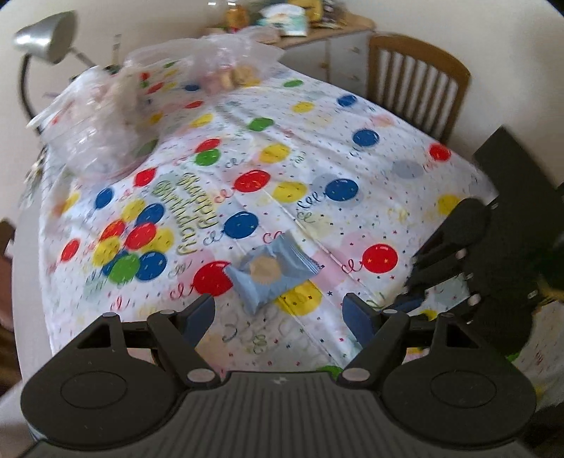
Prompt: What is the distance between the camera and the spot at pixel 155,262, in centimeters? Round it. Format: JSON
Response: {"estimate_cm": 28}

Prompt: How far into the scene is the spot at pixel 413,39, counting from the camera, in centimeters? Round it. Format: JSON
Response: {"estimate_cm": 64}

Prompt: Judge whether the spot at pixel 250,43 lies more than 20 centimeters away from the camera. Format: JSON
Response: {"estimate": true}

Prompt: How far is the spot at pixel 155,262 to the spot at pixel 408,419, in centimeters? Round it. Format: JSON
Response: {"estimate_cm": 30}

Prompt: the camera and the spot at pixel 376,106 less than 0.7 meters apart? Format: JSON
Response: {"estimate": true}

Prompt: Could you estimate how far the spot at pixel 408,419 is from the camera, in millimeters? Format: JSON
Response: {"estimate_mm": 42}

